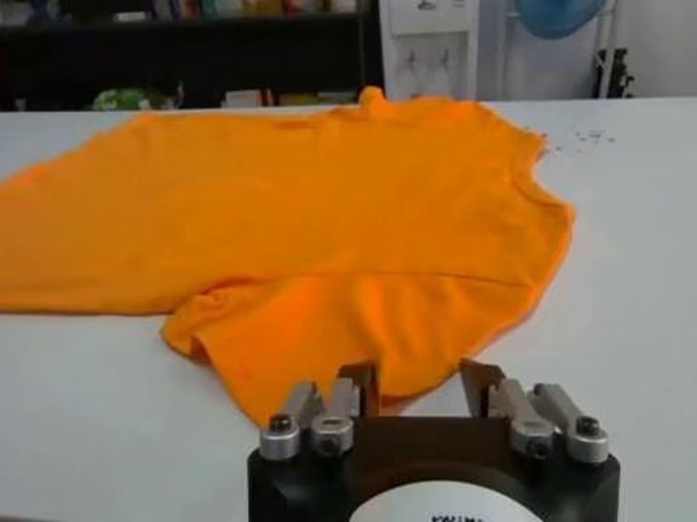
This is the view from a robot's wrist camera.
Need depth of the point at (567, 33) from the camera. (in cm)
About 132.4 cm.

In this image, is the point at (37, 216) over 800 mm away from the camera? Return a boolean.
False

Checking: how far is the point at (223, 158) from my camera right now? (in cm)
About 53.5 cm.

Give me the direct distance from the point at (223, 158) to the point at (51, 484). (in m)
About 0.386 m.

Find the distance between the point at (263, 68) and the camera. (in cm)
About 188.8 cm.

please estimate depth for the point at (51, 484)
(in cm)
About 20.9 cm.

